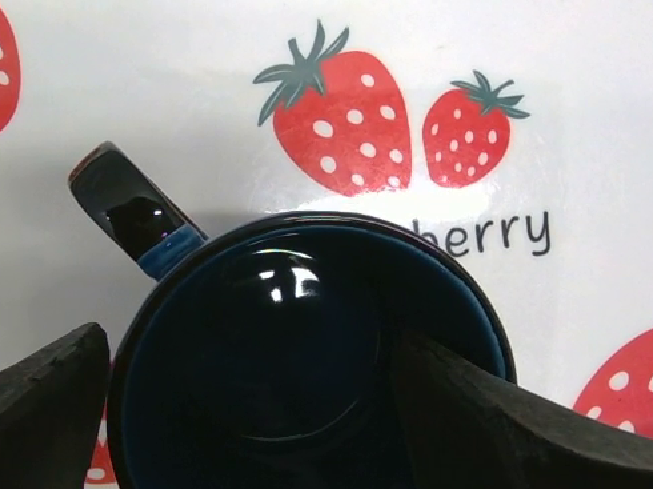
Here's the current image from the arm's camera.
Prompt: If someone looks at this photo as it is, which side, left or right, should they search for the white strawberry-print tray at pixel (x=552, y=103)?
Response: Right.

Prompt: Suppose a half-photo thumbnail must exclude the part of the white strawberry-print tray at pixel (x=552, y=103). Which half, left or right, should it show?
Response: Left.

